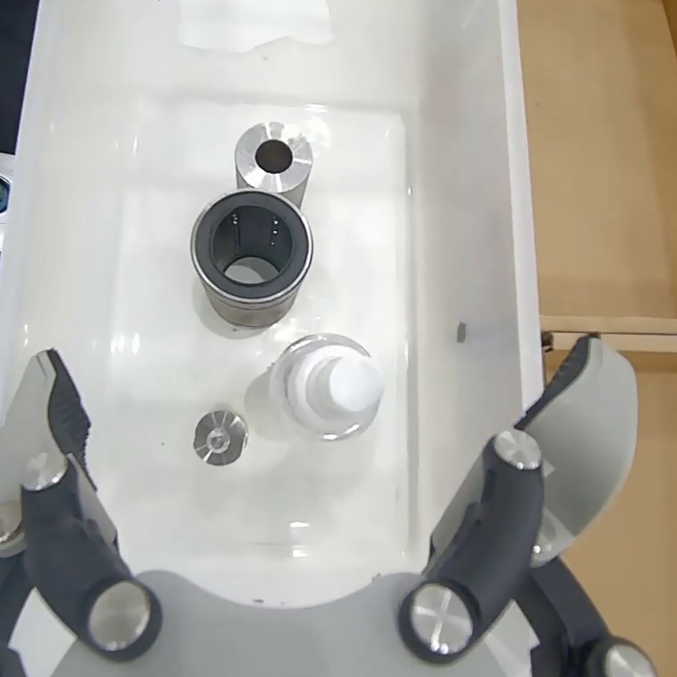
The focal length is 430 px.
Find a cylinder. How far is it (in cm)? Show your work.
Location: (272, 154)
Opposite edges: (235, 147), (309, 170)
Span in pixels = √((309 − 235)² + (170 − 147)²) = 77 px
Real span ≈ 3.8 cm
Distance from the camera = focal length × real span / span in pixels = 430 × 3.8 / 77 = 21.2 cm
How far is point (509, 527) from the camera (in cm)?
7.1
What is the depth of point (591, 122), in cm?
28.4
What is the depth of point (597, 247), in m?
0.269
